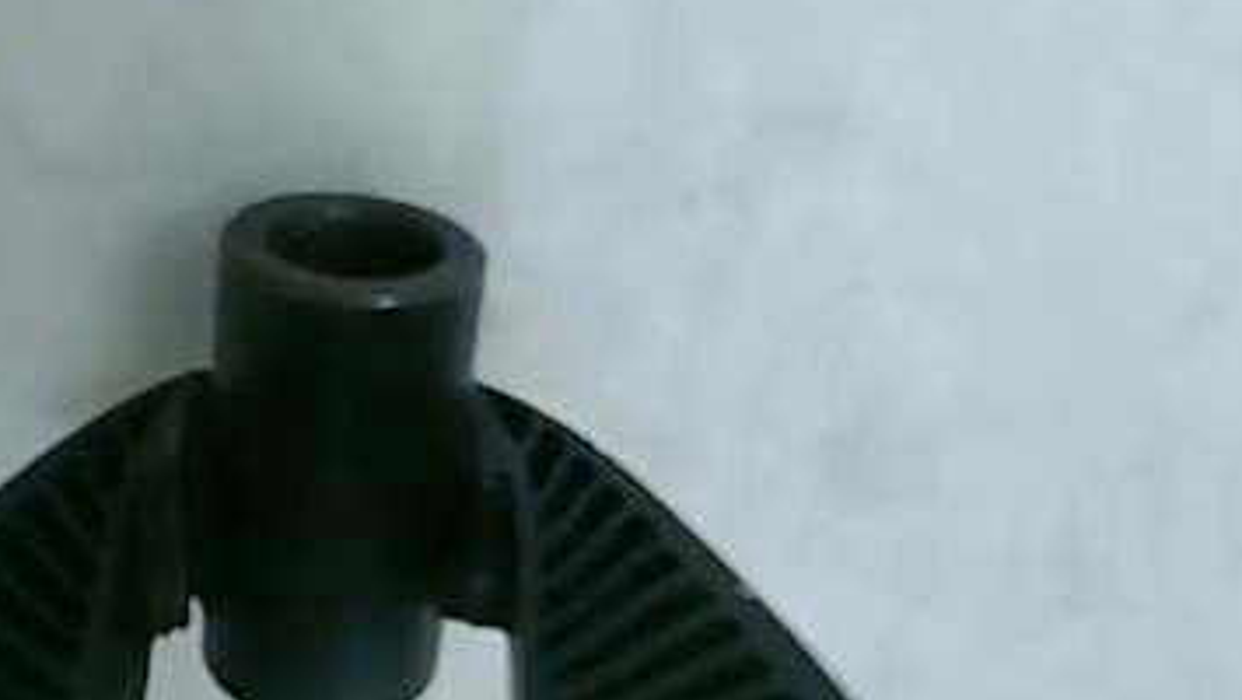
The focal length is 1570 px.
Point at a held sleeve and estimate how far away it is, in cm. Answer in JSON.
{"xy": [344, 313], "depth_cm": 11.4}
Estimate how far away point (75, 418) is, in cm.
13.8
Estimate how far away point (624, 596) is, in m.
0.11
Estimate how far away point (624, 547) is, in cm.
11.2
